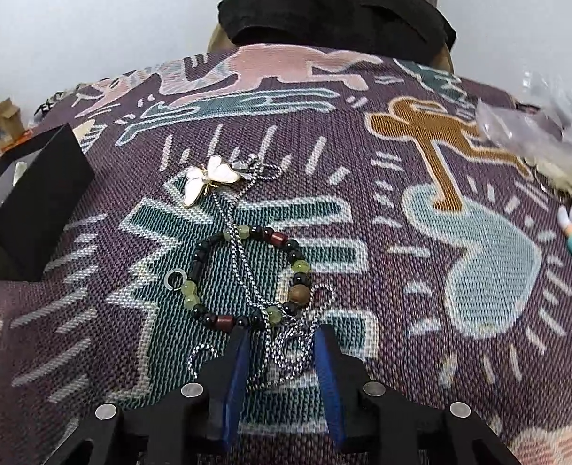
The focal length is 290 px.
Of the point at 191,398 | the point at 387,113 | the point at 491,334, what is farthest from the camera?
the point at 387,113

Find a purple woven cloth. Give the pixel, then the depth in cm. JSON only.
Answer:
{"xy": [416, 362], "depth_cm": 11.2}

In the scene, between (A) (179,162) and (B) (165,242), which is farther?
(A) (179,162)

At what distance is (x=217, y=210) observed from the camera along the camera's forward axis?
0.179 meters

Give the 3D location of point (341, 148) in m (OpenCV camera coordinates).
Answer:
(0.044, -0.067, 0.220)

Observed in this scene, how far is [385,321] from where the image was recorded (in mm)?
127

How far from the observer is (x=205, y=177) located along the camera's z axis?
184 mm

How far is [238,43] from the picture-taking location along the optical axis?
0.485 m

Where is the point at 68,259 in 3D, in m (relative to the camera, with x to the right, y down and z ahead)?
(-0.150, 0.015, 0.159)

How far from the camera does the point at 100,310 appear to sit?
0.440 feet

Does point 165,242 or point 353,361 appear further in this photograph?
point 165,242

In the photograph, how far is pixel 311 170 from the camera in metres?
0.201

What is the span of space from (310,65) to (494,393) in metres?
0.403

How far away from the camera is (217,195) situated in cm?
18.8

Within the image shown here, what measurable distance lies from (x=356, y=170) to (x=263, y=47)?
0.283 m

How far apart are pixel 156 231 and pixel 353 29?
1.760ft

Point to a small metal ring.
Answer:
[176,279]

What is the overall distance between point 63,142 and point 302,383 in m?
0.238

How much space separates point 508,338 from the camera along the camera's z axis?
0.373 feet
